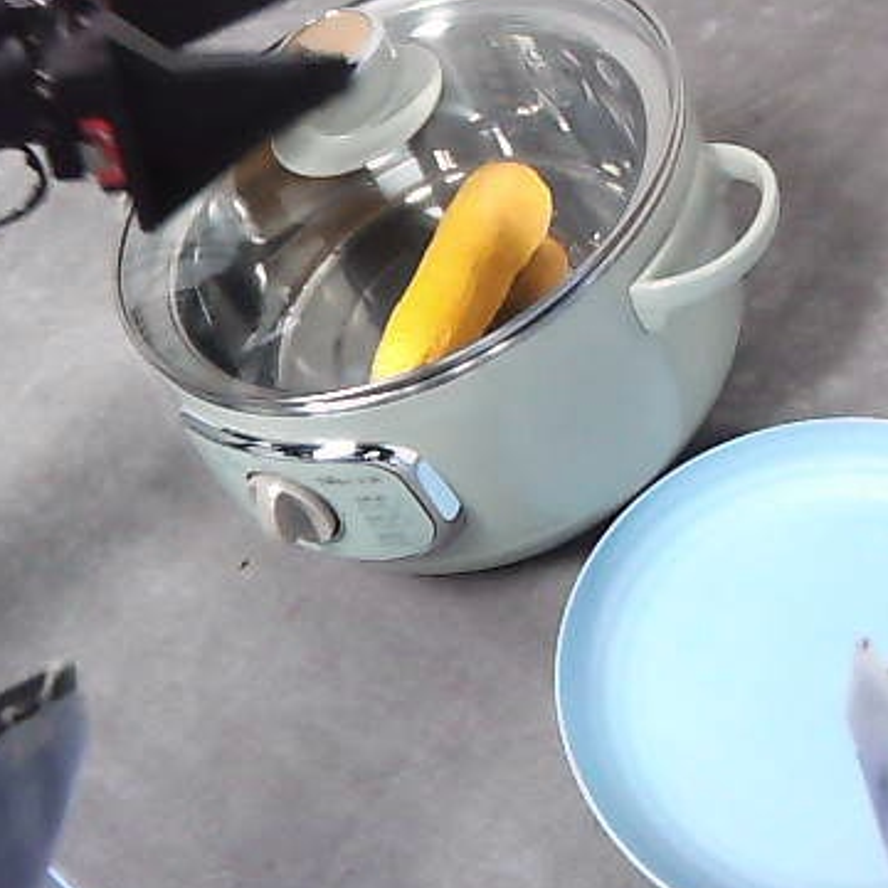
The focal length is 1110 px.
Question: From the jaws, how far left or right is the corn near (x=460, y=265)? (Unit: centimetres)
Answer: 0.7 cm to the left

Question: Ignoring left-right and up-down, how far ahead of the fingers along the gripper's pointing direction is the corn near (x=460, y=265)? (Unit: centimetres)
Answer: approximately 36.0 cm

